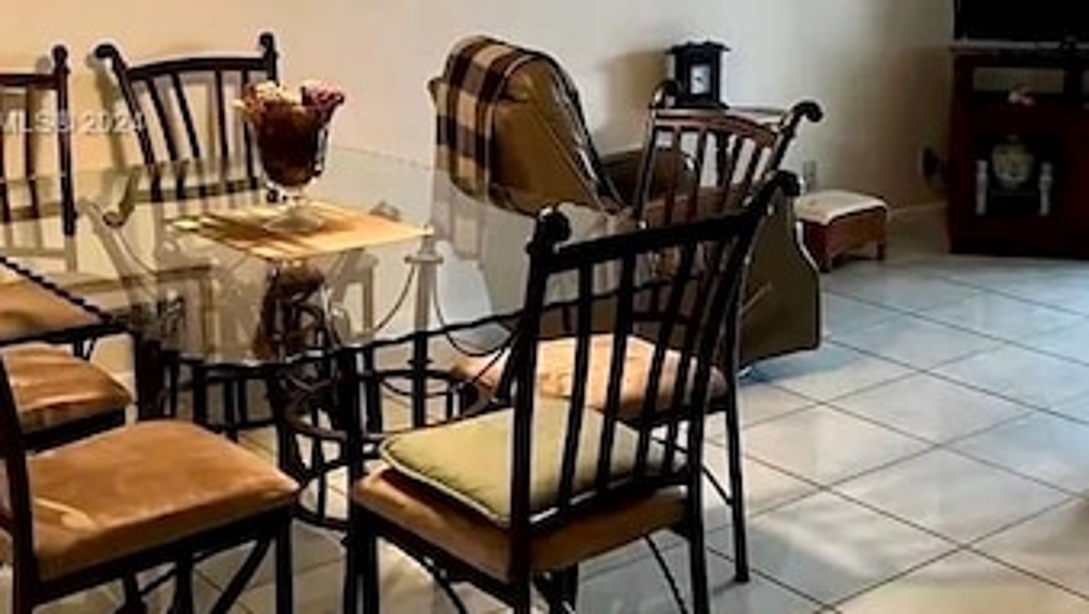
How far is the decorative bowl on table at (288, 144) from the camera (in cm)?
314.8
